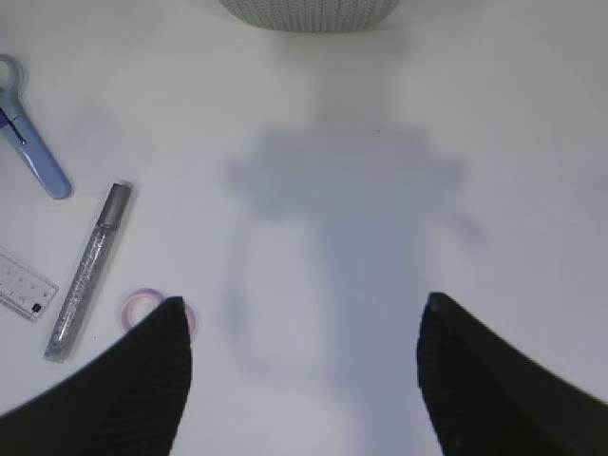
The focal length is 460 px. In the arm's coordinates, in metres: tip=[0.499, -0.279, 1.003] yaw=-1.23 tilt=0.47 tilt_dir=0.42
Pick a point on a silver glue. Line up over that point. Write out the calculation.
Silver glue: pixel (87, 270)
Spot straight below the gripper: (307, 256)
Error right in the picture ~ -0.153 m
Error up in the picture ~ -0.008 m
Picture right, in the arm's axes = (cos(yaw), sin(yaw)) = (cos(-1.23), sin(-1.23)) = (0.334, -0.942)
Picture up, in the arm's axes = (-sin(yaw), cos(yaw)) = (0.942, 0.334)
Move = error right * picture right + error up * picture up = -0.153 * (0.334, -0.942) + (-0.008) * (0.942, 0.334) = (-0.059, 0.141) m
Target = tip + move = (0.499, -0.279) + (-0.059, 0.141) = (0.440, -0.138) m
Length of the move = sqrt((-0.059)**2 + 0.141**2) = 0.153 m
Lined up before moving (within 0.02 m)? 0.153 >= 0.02, so no
